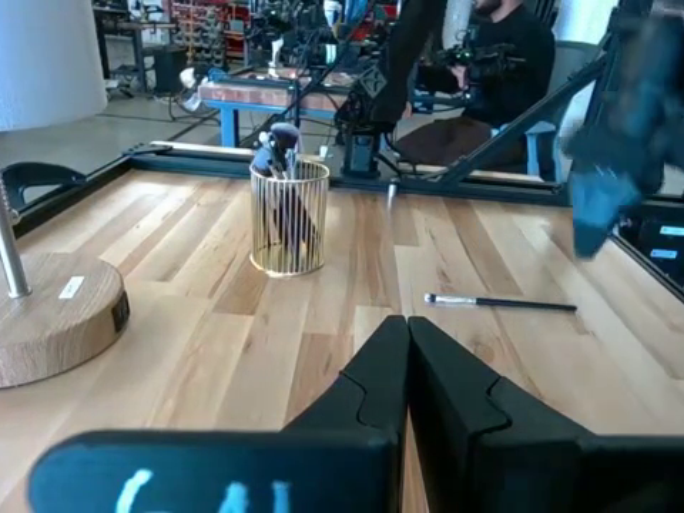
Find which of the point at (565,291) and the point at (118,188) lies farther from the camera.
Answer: The point at (118,188).
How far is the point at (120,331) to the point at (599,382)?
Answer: 15.1 inches.
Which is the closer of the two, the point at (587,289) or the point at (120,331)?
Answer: The point at (120,331).
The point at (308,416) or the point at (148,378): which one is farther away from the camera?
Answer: The point at (148,378).
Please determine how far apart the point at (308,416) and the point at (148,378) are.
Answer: 12.3 inches.
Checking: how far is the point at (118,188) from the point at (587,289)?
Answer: 24.7 inches.
